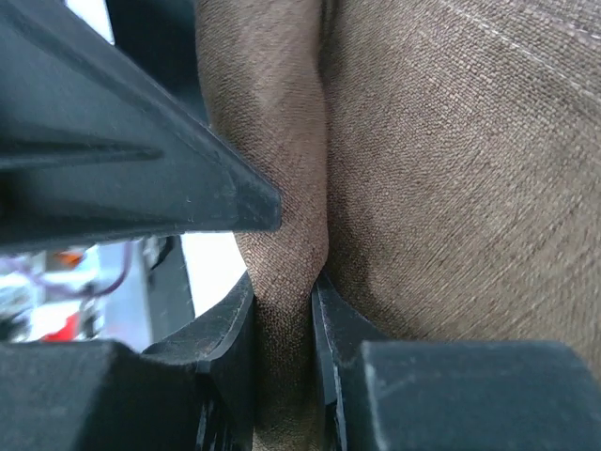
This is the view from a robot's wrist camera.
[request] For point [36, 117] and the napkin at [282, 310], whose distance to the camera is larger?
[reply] I'd go with the napkin at [282, 310].
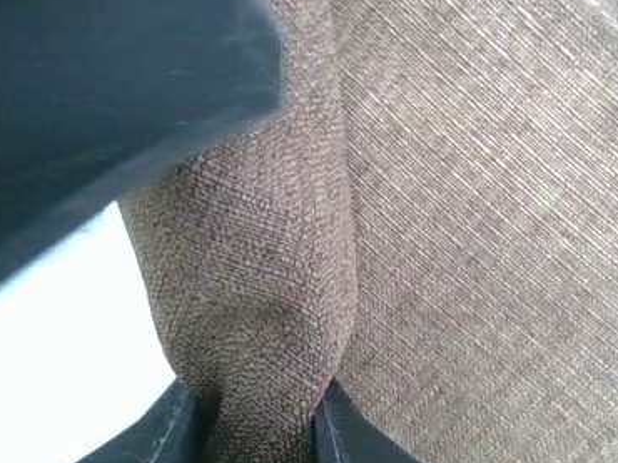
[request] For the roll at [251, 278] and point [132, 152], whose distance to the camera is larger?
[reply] I'd go with the roll at [251, 278].
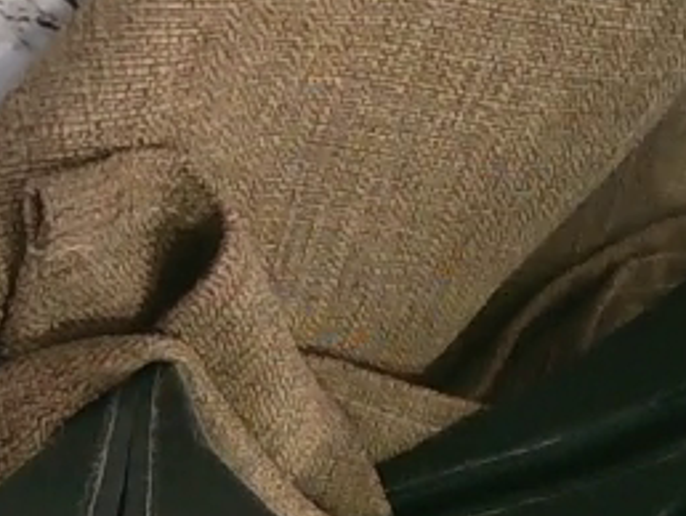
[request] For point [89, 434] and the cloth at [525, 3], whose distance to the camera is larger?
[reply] I'd go with the cloth at [525, 3].
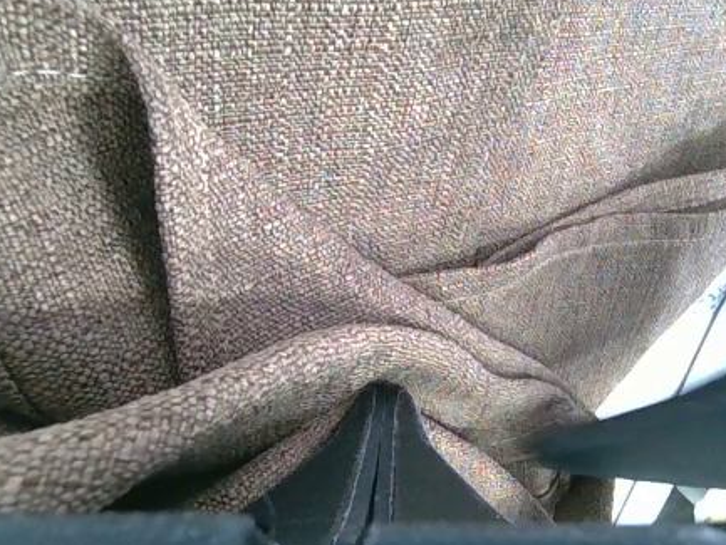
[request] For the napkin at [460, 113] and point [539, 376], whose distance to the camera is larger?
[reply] I'd go with point [539, 376].
